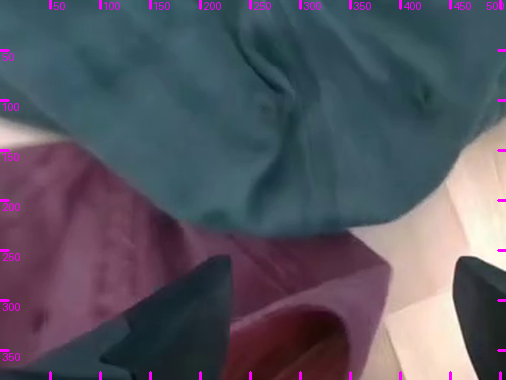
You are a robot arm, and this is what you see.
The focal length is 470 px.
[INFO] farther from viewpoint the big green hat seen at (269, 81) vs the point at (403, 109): big green hat seen at (269, 81)
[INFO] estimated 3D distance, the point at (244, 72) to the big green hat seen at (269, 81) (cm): 0.9
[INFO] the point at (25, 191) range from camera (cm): 17.7
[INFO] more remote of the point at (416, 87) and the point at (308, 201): point at (308, 201)
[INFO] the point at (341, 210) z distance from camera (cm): 14.9
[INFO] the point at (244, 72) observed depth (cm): 16.0
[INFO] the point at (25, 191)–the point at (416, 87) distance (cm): 14.0
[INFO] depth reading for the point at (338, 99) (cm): 14.4
